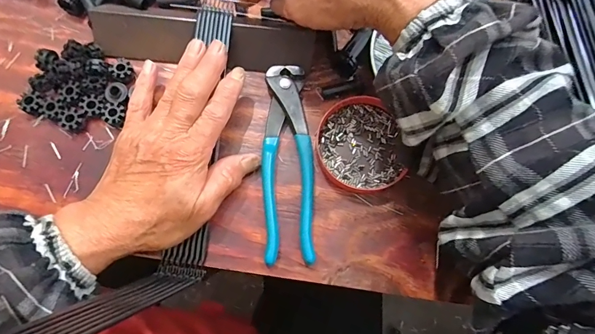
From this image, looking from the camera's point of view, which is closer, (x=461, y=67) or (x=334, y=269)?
(x=461, y=67)

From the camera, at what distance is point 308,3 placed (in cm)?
24.9

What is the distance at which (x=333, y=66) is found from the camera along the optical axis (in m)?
0.336

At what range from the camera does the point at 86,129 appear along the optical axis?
0.312 metres

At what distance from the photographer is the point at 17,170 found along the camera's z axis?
30.3 cm

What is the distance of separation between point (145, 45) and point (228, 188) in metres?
0.164

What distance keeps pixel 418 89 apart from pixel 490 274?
0.333 ft

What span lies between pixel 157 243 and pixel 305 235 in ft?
0.358

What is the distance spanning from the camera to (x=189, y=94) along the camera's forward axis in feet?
0.895

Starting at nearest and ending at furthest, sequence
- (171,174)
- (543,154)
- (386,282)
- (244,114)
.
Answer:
(543,154), (171,174), (386,282), (244,114)

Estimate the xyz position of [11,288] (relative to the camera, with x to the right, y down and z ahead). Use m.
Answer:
(-0.156, 0.067, 0.202)

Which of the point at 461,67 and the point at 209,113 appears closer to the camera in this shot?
the point at 461,67

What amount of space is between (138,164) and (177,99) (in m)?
0.056

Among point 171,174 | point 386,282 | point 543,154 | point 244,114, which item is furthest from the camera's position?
point 244,114

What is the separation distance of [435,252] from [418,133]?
0.411ft

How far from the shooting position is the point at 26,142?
310 millimetres

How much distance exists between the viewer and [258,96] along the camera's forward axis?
0.327 metres

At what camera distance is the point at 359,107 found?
323mm

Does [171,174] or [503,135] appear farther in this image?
[171,174]

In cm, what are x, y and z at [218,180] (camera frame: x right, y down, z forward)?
(-5.9, 1.0, 27.7)

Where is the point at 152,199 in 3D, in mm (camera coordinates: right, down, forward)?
(-101, 23, 257)

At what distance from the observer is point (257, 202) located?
30.2 centimetres

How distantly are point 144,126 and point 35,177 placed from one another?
10.8 cm
